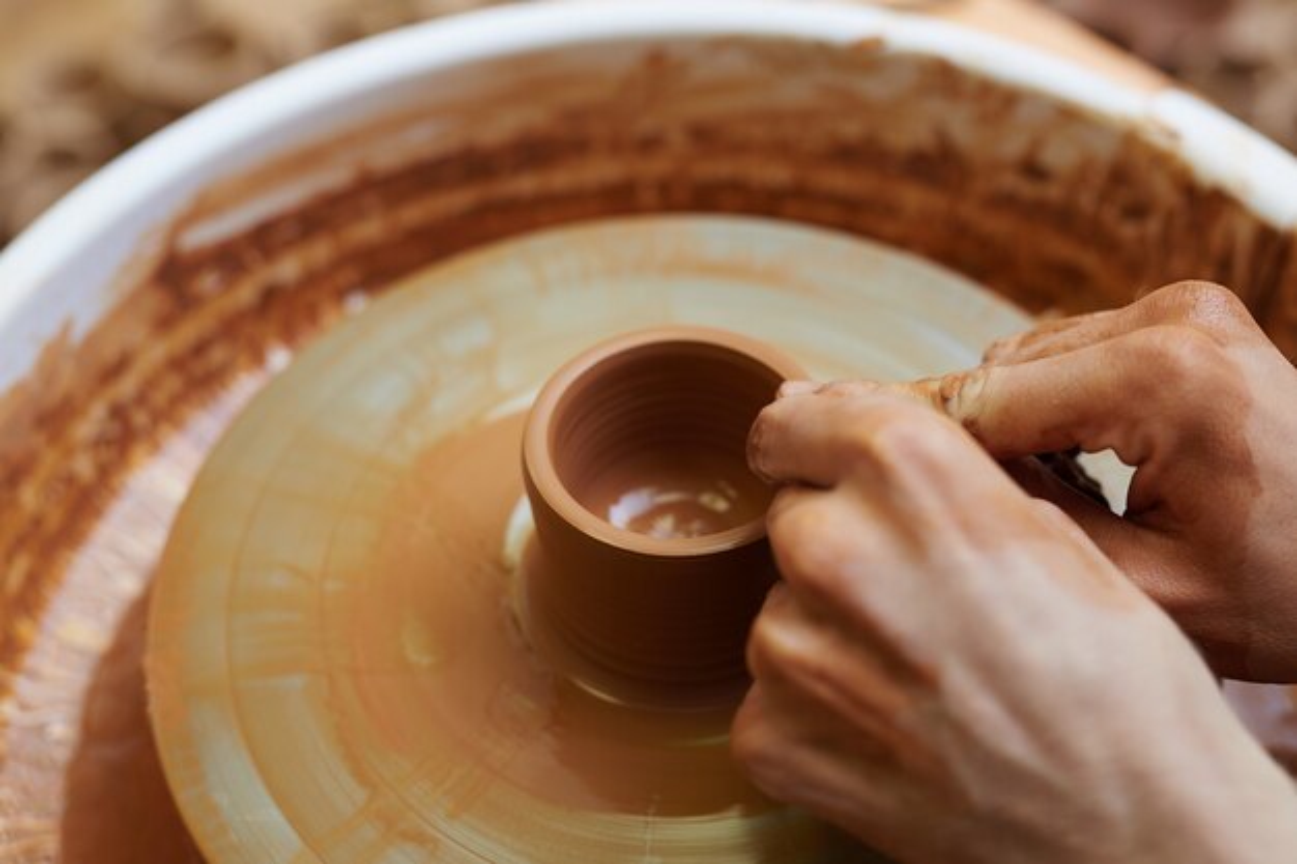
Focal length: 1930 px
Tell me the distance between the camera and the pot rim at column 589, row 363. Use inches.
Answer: 20.4 in
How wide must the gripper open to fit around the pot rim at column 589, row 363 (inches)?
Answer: 2.7 in
